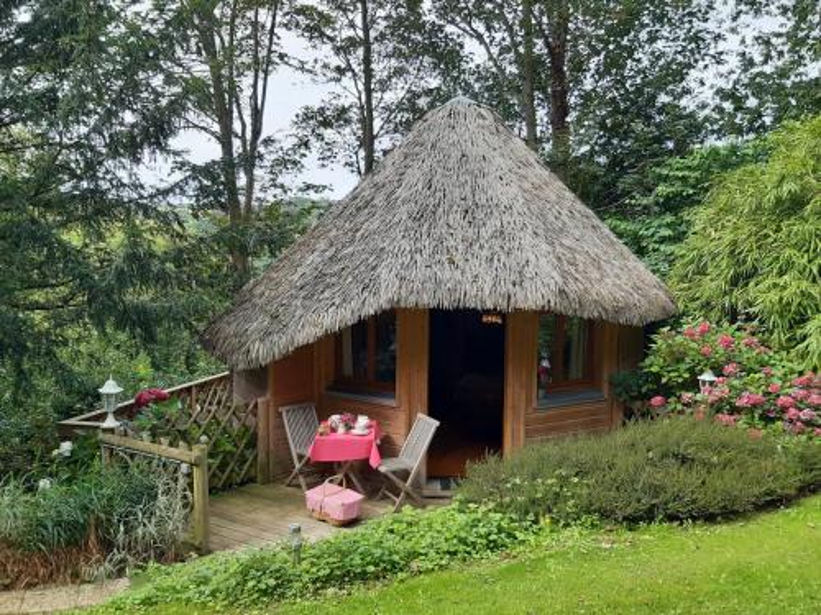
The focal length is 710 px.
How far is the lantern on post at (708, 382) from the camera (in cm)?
818.8
